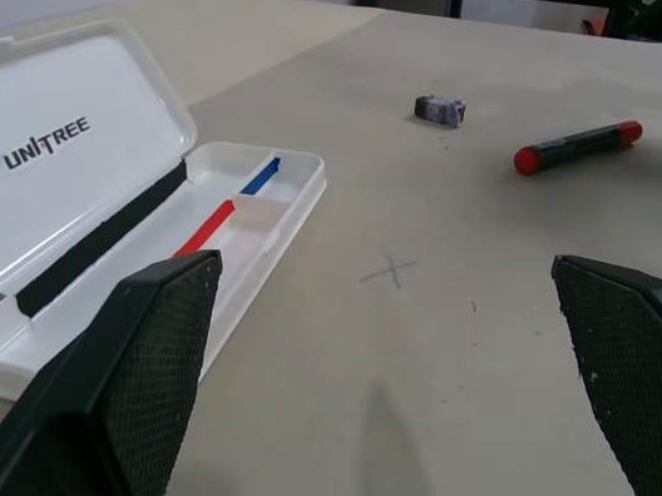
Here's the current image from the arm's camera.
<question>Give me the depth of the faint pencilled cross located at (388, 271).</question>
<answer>240mm</answer>
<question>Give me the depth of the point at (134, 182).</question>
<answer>270mm</answer>
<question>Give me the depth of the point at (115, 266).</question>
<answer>241mm</answer>
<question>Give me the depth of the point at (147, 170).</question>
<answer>279mm</answer>
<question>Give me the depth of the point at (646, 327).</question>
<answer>70mm</answer>
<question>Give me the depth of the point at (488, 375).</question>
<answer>190mm</answer>
